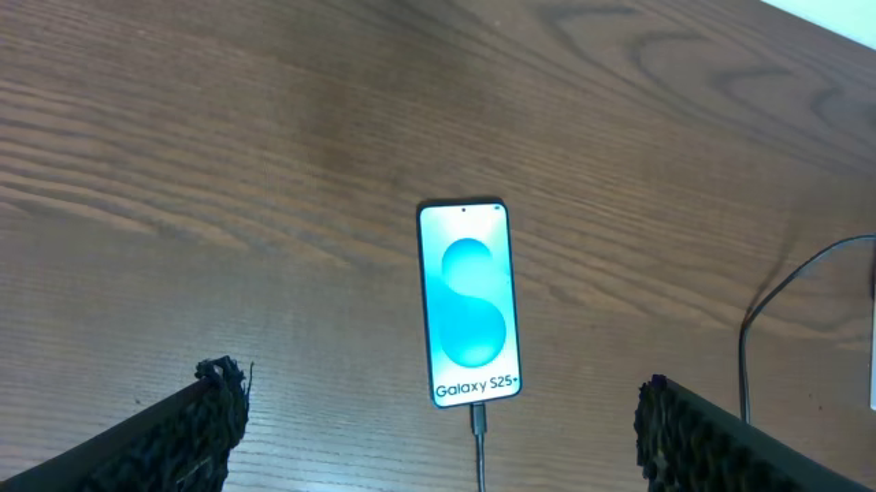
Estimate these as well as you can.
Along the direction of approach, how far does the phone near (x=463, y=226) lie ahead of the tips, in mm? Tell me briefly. Something like 255 mm.
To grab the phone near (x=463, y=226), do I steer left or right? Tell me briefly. Confirmed: right.
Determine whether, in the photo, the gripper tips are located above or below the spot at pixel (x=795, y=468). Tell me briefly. In the photo, the gripper tips are above the spot at pixel (x=795, y=468).
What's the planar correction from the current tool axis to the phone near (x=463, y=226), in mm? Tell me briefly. Move 17 mm right and 69 mm down.
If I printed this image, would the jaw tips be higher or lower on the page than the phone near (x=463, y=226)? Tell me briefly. In the image, the jaw tips appear lower than the phone near (x=463, y=226).
